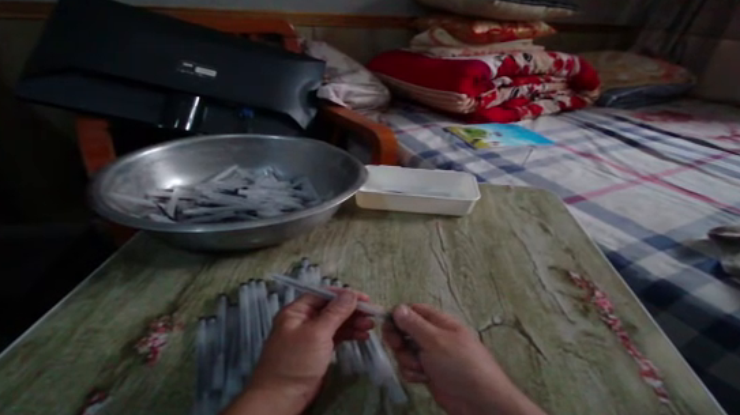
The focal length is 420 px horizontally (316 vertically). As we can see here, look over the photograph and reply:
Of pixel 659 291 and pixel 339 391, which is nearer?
pixel 339 391

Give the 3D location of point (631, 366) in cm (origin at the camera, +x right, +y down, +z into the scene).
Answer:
(26.8, 21.6, 43.9)

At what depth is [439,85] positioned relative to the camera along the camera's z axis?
122.1cm

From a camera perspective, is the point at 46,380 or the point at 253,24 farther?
the point at 253,24

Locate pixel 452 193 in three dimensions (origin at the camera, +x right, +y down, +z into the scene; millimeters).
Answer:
(151, -37, 760)

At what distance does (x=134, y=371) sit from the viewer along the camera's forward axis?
412 millimetres

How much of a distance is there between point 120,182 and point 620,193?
92.0cm

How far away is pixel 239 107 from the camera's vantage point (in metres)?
1.081

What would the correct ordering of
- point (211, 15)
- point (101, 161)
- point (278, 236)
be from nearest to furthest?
point (278, 236), point (101, 161), point (211, 15)

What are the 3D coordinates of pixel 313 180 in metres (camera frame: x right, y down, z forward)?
(-0.098, -0.065, 0.740)

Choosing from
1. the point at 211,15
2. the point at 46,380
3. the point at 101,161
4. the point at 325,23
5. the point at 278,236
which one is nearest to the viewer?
the point at 46,380

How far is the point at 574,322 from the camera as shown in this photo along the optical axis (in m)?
0.491

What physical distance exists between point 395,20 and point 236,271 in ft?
4.723

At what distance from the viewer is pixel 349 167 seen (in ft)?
2.331

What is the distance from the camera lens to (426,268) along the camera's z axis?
571 millimetres

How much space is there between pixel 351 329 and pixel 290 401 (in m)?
0.092

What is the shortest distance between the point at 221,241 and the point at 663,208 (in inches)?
32.02

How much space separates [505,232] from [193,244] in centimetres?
46.1

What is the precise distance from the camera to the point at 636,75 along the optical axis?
163.2 centimetres

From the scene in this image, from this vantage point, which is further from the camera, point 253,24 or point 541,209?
point 253,24

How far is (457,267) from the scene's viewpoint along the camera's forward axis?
22.69 inches

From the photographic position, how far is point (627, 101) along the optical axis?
1.614m

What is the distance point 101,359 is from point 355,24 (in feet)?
4.815
